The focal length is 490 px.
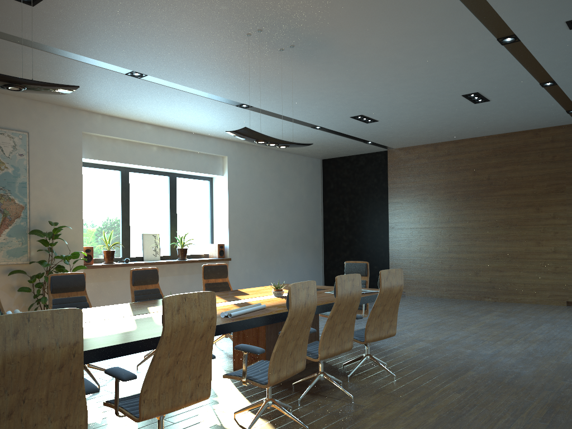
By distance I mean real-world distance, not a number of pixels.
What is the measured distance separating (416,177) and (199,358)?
10.0m

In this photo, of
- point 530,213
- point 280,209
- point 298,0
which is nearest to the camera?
point 298,0

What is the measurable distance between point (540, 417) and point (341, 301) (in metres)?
1.80

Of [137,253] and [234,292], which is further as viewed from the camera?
[137,253]

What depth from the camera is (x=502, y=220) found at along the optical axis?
10.9m

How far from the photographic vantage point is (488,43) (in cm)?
584

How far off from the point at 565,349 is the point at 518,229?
499cm

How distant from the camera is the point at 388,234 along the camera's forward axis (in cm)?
1275

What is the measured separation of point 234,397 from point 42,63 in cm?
482

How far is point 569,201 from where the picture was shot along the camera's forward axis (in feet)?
33.1

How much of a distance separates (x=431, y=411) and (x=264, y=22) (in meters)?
4.10

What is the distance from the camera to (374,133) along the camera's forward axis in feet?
35.2

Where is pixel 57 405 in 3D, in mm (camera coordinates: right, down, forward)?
(-1116, 821, 2420)

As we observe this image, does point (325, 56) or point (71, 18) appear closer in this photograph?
point (71, 18)

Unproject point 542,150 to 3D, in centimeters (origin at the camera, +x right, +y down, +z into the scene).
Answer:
(540, -183, 1040)

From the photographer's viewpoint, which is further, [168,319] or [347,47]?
[347,47]

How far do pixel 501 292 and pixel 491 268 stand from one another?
1.84 ft

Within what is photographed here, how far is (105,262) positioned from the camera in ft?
29.3

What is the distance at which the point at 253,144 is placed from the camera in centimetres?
1170

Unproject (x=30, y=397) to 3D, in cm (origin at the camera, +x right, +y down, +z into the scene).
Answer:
(-120, 75, 231)

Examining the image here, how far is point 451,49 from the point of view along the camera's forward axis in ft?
19.7

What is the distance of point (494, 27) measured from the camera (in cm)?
538

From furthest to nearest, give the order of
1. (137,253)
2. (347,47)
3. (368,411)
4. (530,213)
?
1. (530,213)
2. (137,253)
3. (347,47)
4. (368,411)
